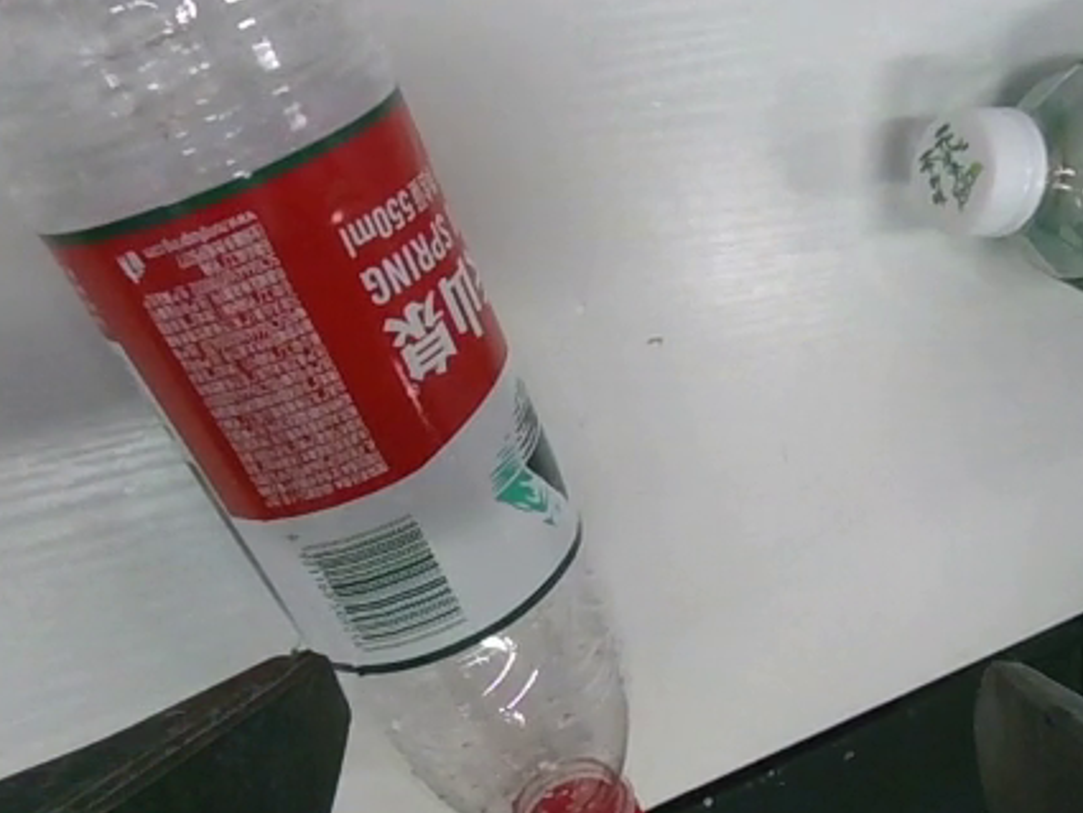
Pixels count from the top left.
1. If this photo is mirrored horizontally, which side of the bottle seen at (x=161, y=62) will the white cap seen at (x=979, y=169) be on, right or left?
left
2. With one ping from a sonar on the camera, would it pick up the echo off the white cap seen at (x=979, y=169) after the one off the bottle seen at (x=161, y=62)?
yes
3. Would a gripper nudging the bottle seen at (x=161, y=62) straight to the image's vertical midline push it left or right?
right
4. If the bottle seen at (x=161, y=62) and the white cap seen at (x=979, y=169) swapped places, would the bottle seen at (x=161, y=62) end up closer to the camera than it is now?
no
5. If I flick the white cap seen at (x=979, y=169) sideways toward whichever left-or-right border of the image is closest, does it go right or left?
right
